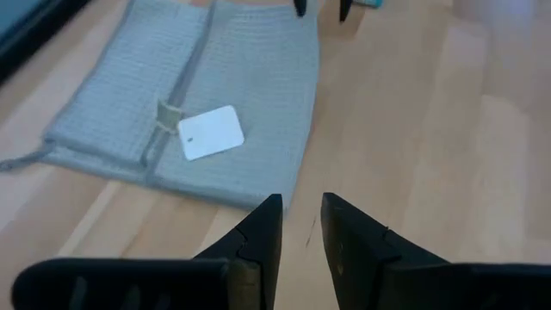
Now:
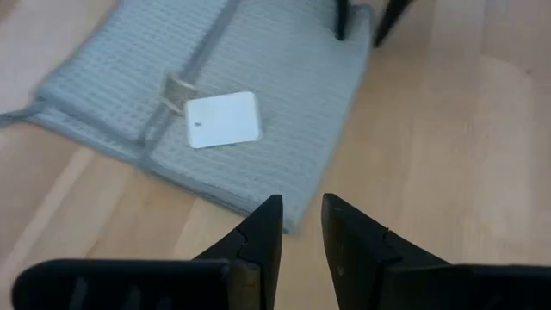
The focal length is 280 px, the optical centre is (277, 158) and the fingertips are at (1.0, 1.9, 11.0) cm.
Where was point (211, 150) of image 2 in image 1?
[204, 159]
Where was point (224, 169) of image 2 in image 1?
[218, 173]
